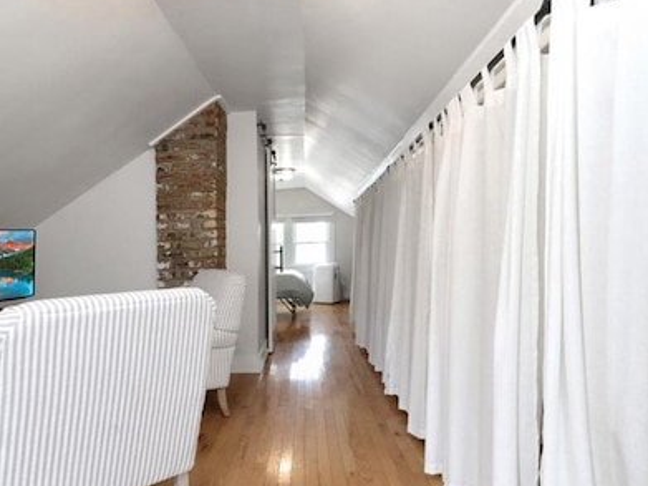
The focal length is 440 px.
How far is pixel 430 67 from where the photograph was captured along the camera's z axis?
2313mm

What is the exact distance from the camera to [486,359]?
164cm

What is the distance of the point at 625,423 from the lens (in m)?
0.94

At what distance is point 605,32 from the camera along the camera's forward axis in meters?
1.09

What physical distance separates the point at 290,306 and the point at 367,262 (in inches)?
102

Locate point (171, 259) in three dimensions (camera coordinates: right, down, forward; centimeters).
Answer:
(-123, 14, 356)

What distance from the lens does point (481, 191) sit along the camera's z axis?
175cm

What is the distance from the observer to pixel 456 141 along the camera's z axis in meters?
1.97

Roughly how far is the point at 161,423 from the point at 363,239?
12.4 feet

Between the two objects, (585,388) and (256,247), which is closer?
(585,388)

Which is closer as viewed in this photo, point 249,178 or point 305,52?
point 305,52

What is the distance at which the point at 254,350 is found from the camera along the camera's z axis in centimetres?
377

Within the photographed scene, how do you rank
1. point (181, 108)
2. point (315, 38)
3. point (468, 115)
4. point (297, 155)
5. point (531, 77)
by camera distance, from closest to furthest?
point (531, 77)
point (468, 115)
point (315, 38)
point (181, 108)
point (297, 155)

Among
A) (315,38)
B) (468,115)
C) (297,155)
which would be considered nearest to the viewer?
(468,115)

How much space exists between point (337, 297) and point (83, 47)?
695cm

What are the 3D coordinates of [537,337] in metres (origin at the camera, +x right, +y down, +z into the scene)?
(0.67, 0.30, 1.34)

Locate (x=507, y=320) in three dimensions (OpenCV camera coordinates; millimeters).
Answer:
(587, 249, 1368)

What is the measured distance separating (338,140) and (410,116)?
1.72 m

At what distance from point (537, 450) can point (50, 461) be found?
1451 mm

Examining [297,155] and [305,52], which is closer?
[305,52]

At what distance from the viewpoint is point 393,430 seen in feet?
8.49

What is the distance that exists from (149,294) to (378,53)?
1752 millimetres

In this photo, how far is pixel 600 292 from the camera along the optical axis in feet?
3.56
